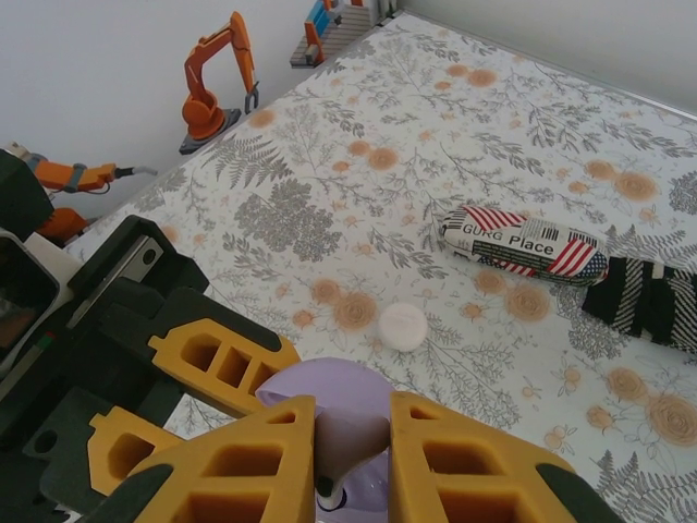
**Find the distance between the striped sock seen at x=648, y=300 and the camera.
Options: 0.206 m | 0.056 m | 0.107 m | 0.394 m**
0.394 m

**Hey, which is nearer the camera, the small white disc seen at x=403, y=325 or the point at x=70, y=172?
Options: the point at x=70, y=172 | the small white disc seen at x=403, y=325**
the small white disc seen at x=403, y=325

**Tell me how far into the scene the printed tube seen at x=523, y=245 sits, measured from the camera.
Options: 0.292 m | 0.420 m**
0.420 m

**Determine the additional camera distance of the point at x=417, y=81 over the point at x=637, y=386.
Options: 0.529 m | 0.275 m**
0.275 m

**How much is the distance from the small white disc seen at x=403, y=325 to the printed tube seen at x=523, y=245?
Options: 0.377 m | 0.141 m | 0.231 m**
0.141 m

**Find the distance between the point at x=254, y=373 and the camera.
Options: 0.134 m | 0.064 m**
0.134 m

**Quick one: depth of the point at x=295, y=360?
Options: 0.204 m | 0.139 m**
0.139 m

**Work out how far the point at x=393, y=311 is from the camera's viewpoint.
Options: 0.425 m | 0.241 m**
0.425 m

